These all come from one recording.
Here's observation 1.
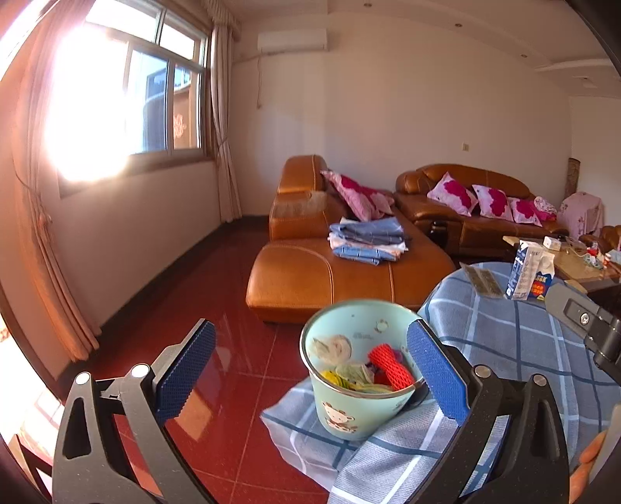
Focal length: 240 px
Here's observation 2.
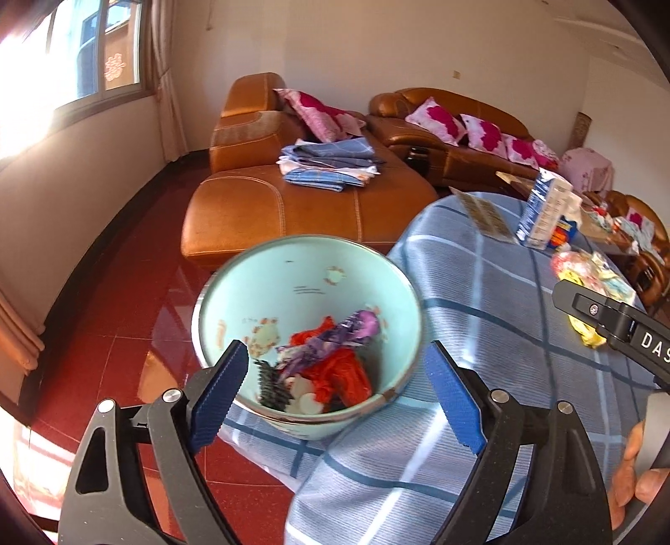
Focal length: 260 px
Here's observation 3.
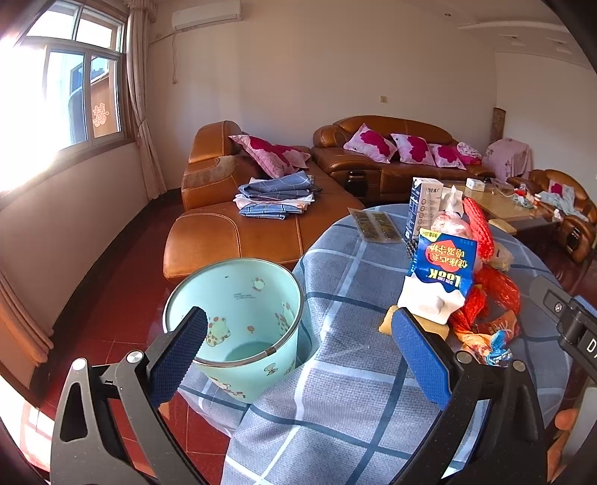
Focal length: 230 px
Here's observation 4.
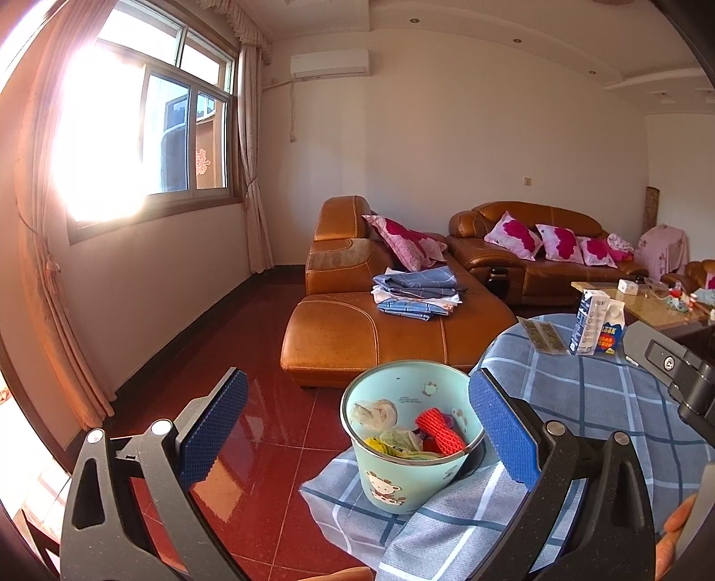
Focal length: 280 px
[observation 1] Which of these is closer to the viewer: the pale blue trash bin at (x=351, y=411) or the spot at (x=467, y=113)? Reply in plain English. The pale blue trash bin at (x=351, y=411) is closer.
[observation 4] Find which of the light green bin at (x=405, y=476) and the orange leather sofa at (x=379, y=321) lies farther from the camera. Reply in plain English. The orange leather sofa is the farther one.
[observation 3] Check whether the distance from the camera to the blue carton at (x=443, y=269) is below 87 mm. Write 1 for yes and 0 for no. 0
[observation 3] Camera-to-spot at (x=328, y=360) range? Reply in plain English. Looks like 230 mm.
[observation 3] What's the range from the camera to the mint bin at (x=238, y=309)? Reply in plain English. I'd say 463 mm.
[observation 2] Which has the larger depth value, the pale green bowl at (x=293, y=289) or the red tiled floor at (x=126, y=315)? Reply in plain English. The red tiled floor is further away.
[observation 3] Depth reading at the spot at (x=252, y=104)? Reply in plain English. Around 2248 mm.
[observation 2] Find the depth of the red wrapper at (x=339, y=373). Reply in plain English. Depth: 312 mm.
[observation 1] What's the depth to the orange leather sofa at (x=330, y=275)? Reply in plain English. The orange leather sofa at (x=330, y=275) sits about 1009 mm away.
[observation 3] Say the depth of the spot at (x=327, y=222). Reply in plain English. 1012 mm, roughly.
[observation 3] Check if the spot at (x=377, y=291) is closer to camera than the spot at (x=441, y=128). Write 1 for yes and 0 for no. 1
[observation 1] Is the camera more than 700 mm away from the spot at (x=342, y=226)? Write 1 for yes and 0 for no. 1
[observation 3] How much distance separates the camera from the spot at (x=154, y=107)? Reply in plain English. That's 1959 mm.
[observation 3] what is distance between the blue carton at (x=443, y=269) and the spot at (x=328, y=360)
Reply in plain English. 162 mm
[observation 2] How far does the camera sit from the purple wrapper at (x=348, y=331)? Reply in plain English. It's 321 mm away.
